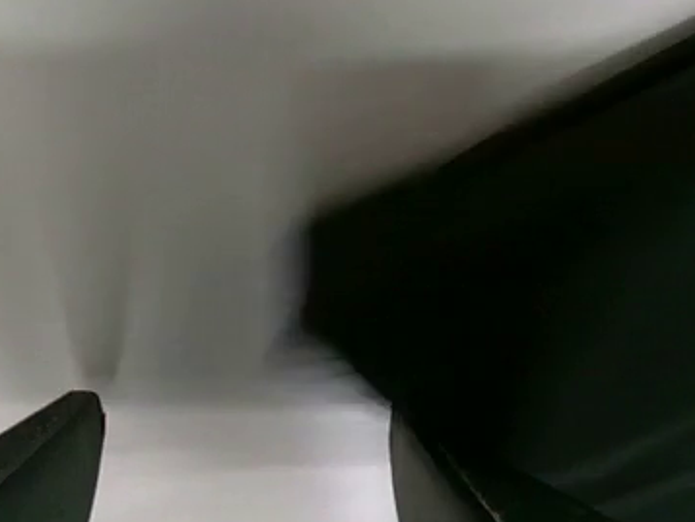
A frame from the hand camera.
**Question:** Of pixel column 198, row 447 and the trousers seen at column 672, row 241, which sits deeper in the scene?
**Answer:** pixel column 198, row 447

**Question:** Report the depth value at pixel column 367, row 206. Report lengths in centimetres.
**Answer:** 10.7 centimetres

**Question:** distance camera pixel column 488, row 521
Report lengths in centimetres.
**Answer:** 8.4 centimetres

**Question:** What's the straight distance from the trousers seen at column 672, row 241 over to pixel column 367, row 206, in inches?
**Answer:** 1.8 inches

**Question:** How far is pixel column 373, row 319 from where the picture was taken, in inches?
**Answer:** 5.0 inches

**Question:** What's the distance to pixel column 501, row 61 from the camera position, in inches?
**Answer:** 3.6 inches

